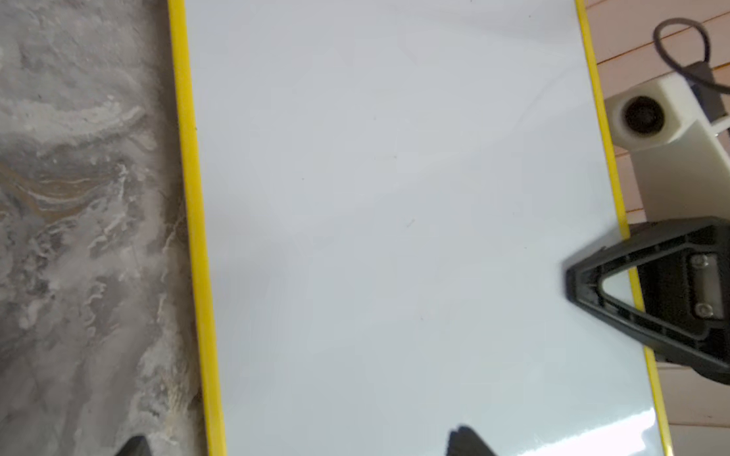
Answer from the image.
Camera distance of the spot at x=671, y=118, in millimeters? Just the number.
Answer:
241
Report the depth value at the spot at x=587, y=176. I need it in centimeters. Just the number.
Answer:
24.6
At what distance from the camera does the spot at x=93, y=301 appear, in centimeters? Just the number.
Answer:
12.0
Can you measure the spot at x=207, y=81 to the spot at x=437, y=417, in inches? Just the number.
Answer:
5.9
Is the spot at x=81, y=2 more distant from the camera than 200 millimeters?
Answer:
No.
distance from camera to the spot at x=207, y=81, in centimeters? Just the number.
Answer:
15.2
